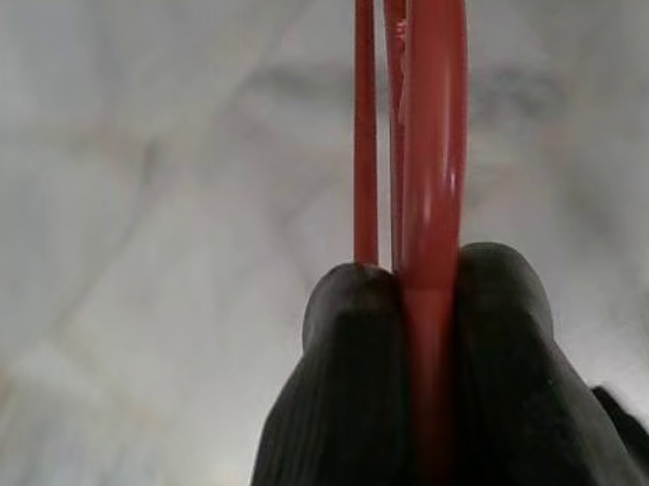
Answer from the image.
Q1. From this vantage point, how far off is the surface at x=417, y=321? Reply in plain English.
A1. The camera's distance to the surface at x=417, y=321 comes out to 7 cm.

Q2. What's the z-distance of the surface at x=478, y=394 from the camera? Reply in plain English.
A2. Measured from the camera, the surface at x=478, y=394 is 6 cm away.

Q3. How far off is the surface at x=607, y=149 from whoever took this picture? Reply in plain English.
A3. The camera sees the surface at x=607, y=149 at a depth of 60 cm.

Q4. How much distance lies between the surface at x=600, y=441 and the surface at x=638, y=104, point to point? Reply in plain English.
A4. Between the surface at x=600, y=441 and the surface at x=638, y=104, the distance is 65 cm.

Q5. For this image, is the camera closer to the surface at x=600, y=441 or not, when compared with the surface at x=233, y=353?
A5. yes

Q6. What's farther from the viewpoint: the surface at x=149, y=175 or the surface at x=638, y=104? Reply in plain English.
A6. Between the surface at x=149, y=175 and the surface at x=638, y=104, the object deeper in the scene is the surface at x=149, y=175.

Q7. I'd like to know the distance between the surface at x=478, y=394 and the surface at x=149, y=175. Reply in plain English.
A7. Straight-line distance, the surface at x=478, y=394 to the surface at x=149, y=175: 75 cm.

